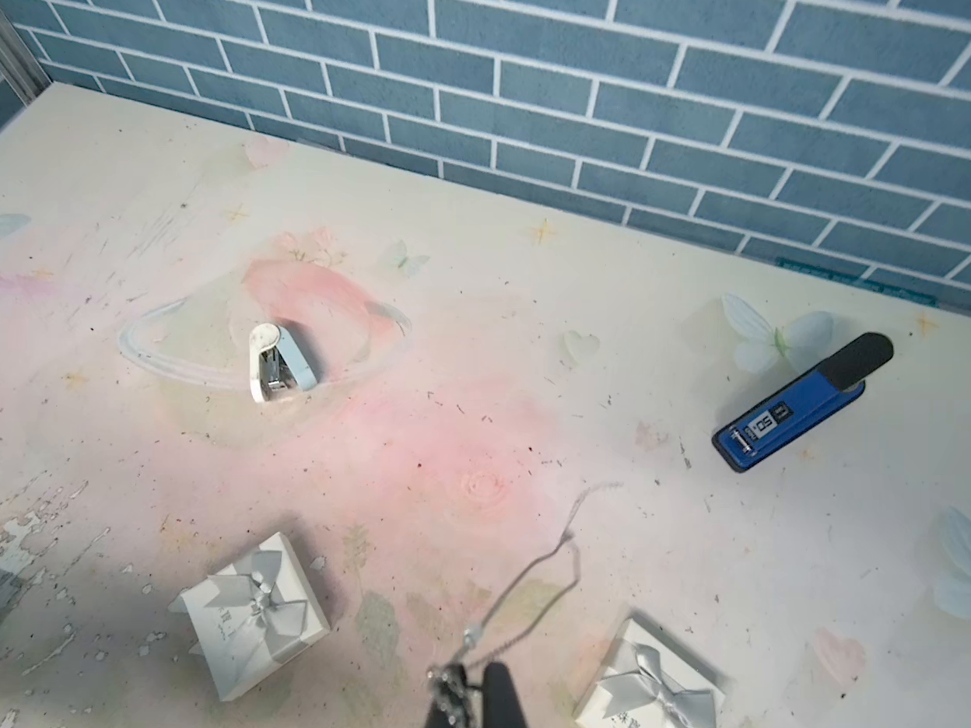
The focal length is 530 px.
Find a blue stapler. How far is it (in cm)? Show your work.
Pixel: (796, 403)
Opposite edges: (722, 457), (892, 344)
Size in pixels = sqrt((892 - 722)^2 + (457 - 344)^2) = 204 px
Actual size: about 16.3 cm
Depth = focal length * actual size / size in pixels = 530 * 16.3 / 204 = 42.3 cm
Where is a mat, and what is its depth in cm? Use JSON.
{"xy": [83, 486], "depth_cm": 43.7}
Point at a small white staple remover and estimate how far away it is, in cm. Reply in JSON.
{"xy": [278, 366], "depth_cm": 47.3}
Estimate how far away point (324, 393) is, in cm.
48.1
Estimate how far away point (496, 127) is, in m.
0.554
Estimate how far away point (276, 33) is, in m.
0.545
